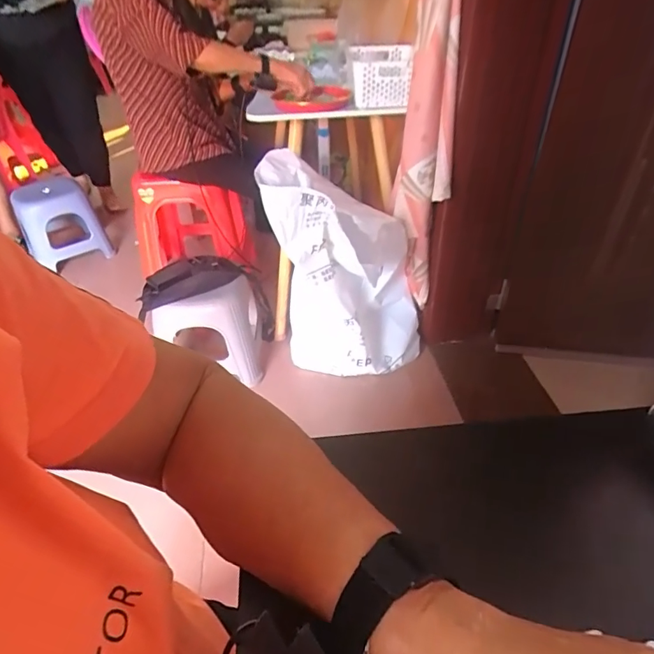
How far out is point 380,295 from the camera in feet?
4.74

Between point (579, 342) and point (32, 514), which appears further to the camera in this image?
point (579, 342)

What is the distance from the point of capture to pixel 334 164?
7.979 ft

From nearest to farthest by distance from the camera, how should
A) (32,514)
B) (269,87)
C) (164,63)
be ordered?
(32,514)
(164,63)
(269,87)

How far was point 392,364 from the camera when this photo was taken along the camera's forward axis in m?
1.47

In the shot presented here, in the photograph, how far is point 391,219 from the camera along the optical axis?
1.23 m

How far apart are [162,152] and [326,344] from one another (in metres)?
0.75

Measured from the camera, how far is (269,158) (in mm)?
1129

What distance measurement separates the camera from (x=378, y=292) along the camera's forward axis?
4.659 ft

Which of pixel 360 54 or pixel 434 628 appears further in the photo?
pixel 360 54

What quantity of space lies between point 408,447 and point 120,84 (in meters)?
1.32

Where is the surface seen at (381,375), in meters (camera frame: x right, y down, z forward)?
(0.177, 0.158, 1.495)

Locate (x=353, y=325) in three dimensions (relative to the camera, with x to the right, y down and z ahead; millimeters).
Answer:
(77, -5, 1336)

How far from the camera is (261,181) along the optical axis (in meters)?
1.11

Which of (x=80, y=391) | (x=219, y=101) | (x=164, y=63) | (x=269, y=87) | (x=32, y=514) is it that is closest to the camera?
(x=32, y=514)

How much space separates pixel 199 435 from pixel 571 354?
148.4cm

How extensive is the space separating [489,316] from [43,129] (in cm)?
201.9

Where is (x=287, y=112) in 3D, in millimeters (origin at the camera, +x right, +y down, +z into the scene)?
(-95, -521, 1121)

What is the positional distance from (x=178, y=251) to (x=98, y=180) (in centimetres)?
79.4

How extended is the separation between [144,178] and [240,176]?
0.34 m

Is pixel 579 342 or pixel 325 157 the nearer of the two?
pixel 579 342

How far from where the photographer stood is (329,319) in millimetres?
1354

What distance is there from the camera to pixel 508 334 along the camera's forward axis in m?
1.60
